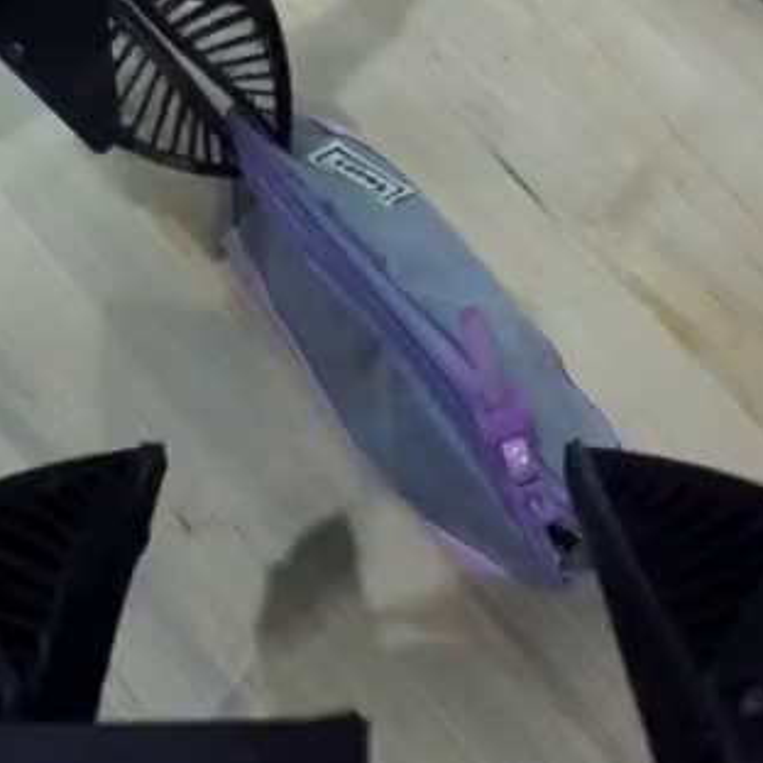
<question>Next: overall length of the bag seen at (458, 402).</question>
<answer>185 millimeters</answer>
